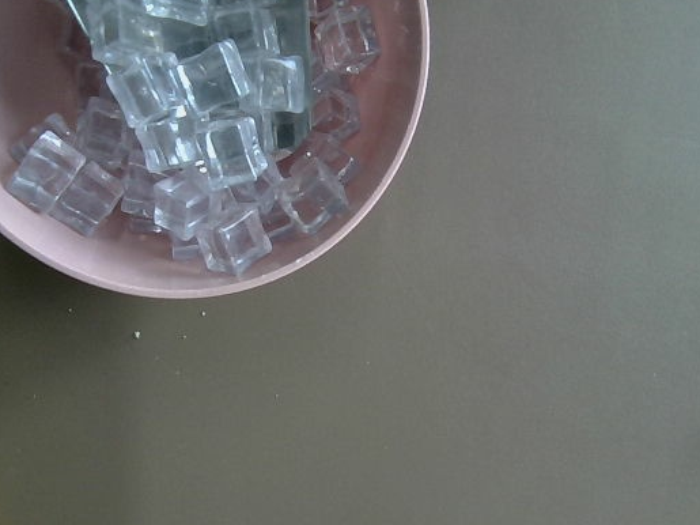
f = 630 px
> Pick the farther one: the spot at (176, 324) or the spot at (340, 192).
spot at (176, 324)
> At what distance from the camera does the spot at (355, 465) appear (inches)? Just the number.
14.2
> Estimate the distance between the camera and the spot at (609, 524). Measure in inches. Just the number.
15.3
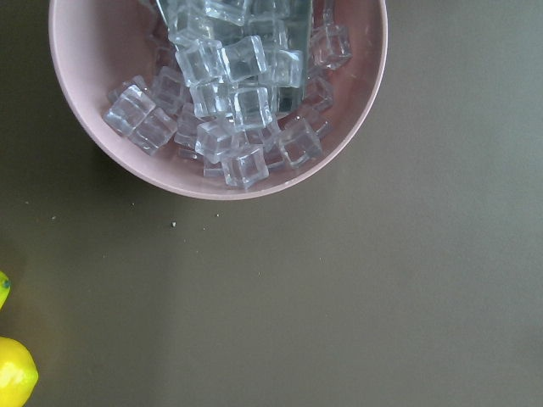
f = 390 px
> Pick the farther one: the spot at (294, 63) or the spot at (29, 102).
spot at (29, 102)
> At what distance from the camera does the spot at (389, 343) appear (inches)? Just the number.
13.9
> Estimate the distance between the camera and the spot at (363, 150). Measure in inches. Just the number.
13.4
